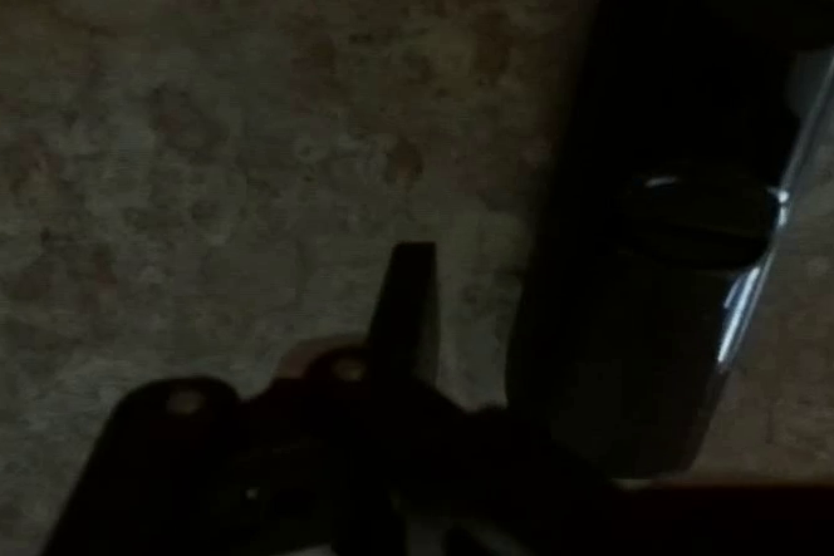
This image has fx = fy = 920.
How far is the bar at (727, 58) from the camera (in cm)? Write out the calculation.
True span ≈ 4.4 cm
Opposite edges: (600, 10), (830, 98)
Span in pixels = √((830 − 600)² + (98 − 10)²) = 246 px
Distance from the camera = focal length × true span / span in pixels = 920 × 4.4 / 246 = 16.5 cm
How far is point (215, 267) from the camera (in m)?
0.188
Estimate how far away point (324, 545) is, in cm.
11.7
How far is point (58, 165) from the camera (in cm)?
17.4
